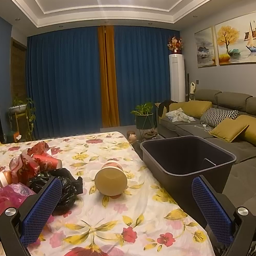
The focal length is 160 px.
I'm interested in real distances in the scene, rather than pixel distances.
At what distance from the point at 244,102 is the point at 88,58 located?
305.4 cm

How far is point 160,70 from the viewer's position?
3503mm

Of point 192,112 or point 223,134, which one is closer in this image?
point 223,134

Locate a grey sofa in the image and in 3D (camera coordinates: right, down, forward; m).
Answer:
(245, 149), at (1.170, 0.205, 1.269)

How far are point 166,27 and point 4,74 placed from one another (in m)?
3.571

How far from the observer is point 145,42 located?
3314 millimetres

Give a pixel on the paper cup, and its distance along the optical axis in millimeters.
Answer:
(111, 179), 327 millimeters

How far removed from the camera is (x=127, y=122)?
3584 millimetres

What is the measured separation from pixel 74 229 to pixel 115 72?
3.401m

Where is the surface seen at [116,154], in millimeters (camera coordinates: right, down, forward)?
(-42, 95, 562)

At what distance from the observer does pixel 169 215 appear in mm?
255

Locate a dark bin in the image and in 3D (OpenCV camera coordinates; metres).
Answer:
[188, 164], at (0.225, 0.135, 0.555)

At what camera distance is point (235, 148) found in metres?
1.319

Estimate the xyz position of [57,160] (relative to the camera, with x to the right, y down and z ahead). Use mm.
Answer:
(-196, 89, 408)

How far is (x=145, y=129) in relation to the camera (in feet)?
5.329

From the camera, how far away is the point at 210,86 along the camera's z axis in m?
2.744

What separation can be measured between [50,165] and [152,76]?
3.452 metres

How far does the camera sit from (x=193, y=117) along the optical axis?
2.663m

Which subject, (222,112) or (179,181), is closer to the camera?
(179,181)
